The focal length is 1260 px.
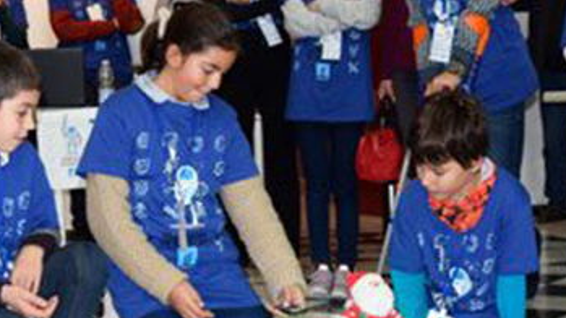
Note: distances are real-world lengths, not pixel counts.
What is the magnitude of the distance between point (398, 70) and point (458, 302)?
5.36 feet

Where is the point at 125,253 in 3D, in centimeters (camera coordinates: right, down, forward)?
(-35, 21, 277)

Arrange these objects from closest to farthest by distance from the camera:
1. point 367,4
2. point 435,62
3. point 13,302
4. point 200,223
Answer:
point 13,302
point 200,223
point 435,62
point 367,4

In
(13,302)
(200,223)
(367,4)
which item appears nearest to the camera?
(13,302)

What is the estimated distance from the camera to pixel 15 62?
8.71 ft

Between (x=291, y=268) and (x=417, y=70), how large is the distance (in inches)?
52.5

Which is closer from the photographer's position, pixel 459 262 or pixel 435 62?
pixel 459 262

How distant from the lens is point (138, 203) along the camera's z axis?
2.91 meters

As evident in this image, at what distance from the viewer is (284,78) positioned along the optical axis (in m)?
4.61

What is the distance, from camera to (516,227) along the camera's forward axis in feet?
9.14

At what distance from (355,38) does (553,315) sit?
1237mm

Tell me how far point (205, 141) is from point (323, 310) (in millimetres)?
1202

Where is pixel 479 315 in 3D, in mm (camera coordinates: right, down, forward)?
(439, 350, 2835)

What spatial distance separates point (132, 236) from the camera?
109 inches

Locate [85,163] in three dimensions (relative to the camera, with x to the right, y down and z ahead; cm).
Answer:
(-45, 1, 288)

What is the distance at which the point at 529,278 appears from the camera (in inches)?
165

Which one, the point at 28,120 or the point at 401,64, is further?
the point at 401,64

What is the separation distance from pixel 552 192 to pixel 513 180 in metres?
4.00

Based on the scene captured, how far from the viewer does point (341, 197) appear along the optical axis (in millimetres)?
4368

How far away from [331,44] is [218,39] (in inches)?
63.1

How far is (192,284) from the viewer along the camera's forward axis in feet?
9.74

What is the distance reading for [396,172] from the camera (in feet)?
15.0
